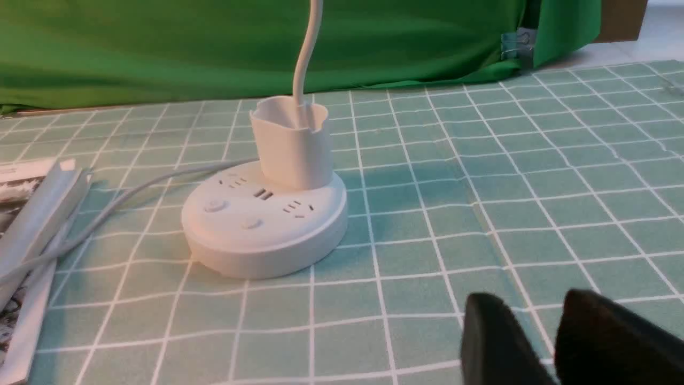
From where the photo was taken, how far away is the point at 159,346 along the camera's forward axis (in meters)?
0.312

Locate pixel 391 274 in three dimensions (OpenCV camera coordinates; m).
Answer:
(0.029, 0.052, 0.346)

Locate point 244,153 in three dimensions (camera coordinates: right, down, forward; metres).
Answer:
(-0.113, -0.050, 0.511)

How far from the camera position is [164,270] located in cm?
37.2

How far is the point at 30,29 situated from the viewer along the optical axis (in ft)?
1.951

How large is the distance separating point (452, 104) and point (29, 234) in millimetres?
437

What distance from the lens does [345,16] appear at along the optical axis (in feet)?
1.941

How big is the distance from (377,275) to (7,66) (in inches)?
22.36

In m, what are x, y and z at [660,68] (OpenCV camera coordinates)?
(0.375, -0.162, 0.591)

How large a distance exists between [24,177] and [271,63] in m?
0.311

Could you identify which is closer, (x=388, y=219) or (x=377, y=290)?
(x=377, y=290)

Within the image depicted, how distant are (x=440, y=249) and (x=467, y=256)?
2.1 cm

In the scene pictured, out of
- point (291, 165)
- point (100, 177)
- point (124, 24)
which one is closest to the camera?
point (291, 165)

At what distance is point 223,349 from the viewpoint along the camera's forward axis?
1.004 ft

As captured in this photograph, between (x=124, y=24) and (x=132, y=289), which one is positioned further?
(x=124, y=24)

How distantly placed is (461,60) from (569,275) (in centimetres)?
36.6

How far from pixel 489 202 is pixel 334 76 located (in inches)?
12.17

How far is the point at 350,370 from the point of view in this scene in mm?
284

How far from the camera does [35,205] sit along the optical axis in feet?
1.305

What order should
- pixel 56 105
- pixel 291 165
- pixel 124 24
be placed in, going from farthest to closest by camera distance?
1. pixel 56 105
2. pixel 124 24
3. pixel 291 165

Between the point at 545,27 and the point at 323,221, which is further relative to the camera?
the point at 545,27

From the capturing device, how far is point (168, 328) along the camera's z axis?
32.4cm

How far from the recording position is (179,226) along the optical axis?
0.417 m
